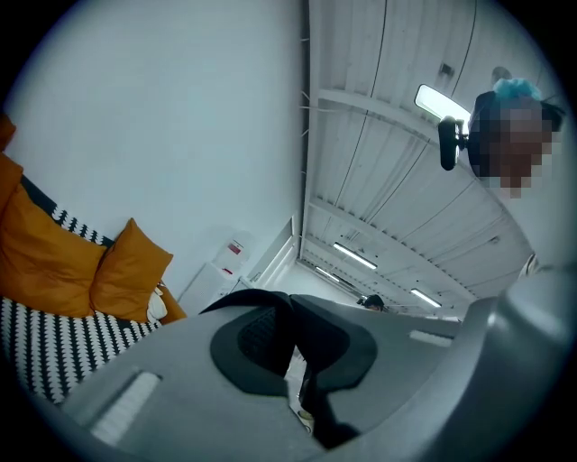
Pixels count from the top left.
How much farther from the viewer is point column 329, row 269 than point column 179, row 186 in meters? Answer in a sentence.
Measured from the camera, point column 329, row 269 sits behind point column 179, row 186 by 4.47 metres.
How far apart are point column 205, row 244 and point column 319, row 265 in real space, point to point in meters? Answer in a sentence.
The direct distance between point column 205, row 244 and point column 319, row 265 works out to 4.79 metres.
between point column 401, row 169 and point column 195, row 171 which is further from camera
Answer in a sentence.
Out of point column 401, row 169 and point column 195, row 171, the one further from the camera is point column 401, row 169.
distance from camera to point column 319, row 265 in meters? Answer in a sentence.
The range from the camera to point column 319, row 265 is 5.29 metres.
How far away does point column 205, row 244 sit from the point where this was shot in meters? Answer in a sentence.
Seen from the camera, point column 205, row 244 lies at a depth of 1.19 metres.
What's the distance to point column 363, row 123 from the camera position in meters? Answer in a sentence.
From where the picture was taken, point column 363, row 123 is about 1.22 metres away.
